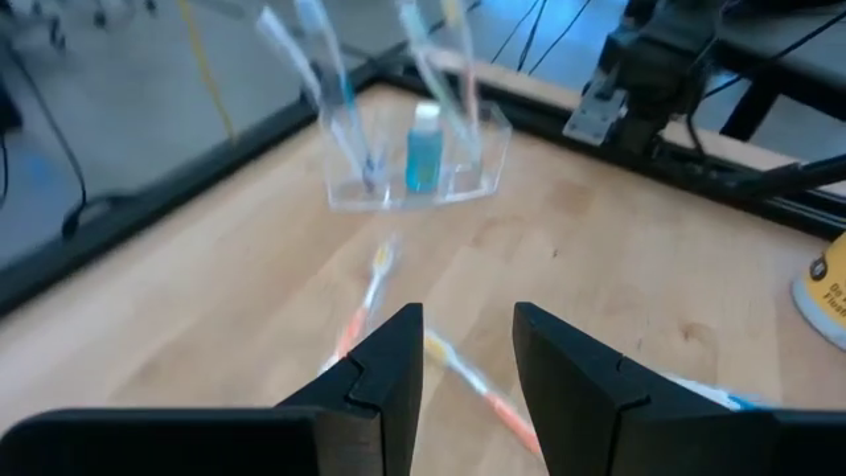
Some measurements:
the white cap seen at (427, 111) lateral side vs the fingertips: Left
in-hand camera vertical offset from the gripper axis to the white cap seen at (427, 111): Up 3 cm
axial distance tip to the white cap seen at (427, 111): 32 cm
